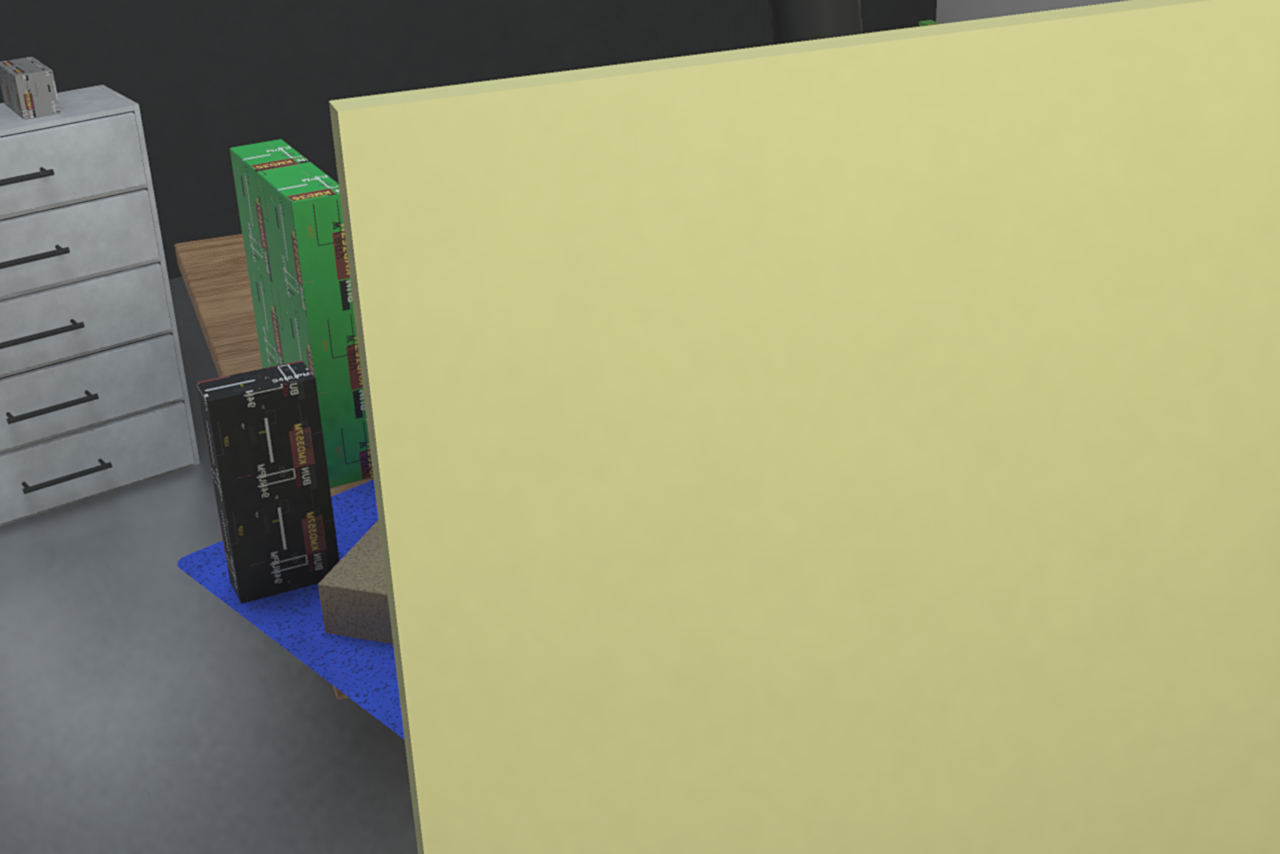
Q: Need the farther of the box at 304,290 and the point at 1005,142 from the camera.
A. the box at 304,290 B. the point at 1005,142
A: A
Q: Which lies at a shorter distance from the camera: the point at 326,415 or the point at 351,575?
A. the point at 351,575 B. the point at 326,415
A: A
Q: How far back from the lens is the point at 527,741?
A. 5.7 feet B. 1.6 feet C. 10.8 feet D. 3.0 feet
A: D
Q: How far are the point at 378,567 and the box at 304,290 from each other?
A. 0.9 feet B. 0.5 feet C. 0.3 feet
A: A
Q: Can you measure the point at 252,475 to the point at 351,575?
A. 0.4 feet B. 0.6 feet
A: A
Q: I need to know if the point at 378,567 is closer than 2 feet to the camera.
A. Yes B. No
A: B
